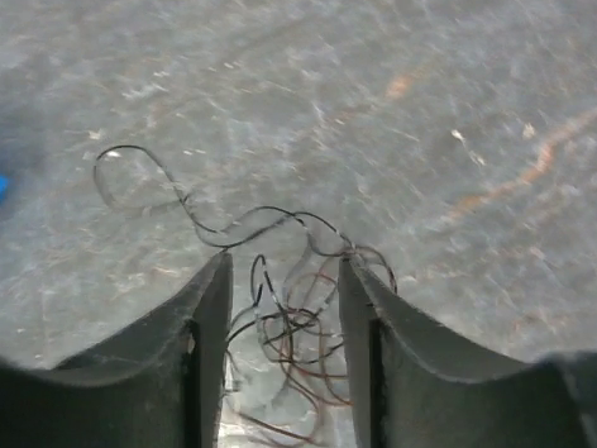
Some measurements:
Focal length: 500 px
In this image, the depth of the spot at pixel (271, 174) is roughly thirty-seven centimetres.
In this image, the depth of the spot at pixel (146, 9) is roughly forty-one centimetres.
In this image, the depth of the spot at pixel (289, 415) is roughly thirty-four centimetres.
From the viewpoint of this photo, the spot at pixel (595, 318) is thirty-two centimetres away.
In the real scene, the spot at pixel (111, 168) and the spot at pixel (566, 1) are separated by thirty-six centimetres, point to point.
